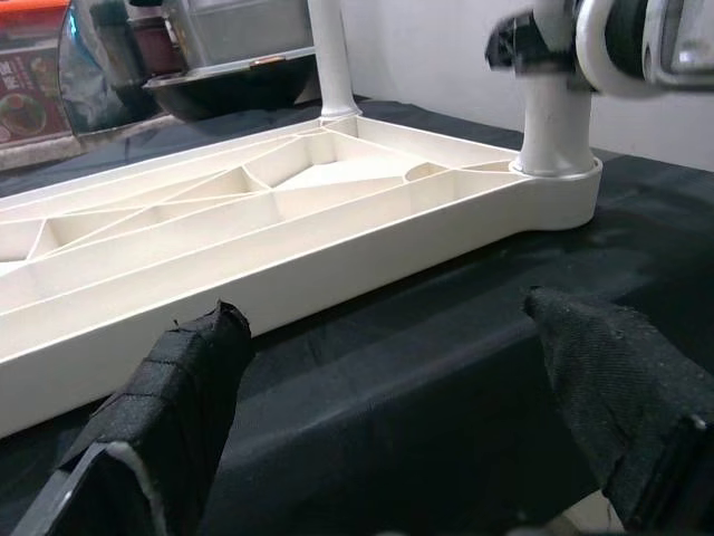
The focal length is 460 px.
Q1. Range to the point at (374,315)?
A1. around 22.9 cm

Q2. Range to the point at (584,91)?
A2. around 25.1 cm

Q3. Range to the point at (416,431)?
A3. around 18.9 cm

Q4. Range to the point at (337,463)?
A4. around 17.7 cm

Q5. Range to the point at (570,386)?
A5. around 8.8 cm

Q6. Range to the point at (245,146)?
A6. around 48.3 cm

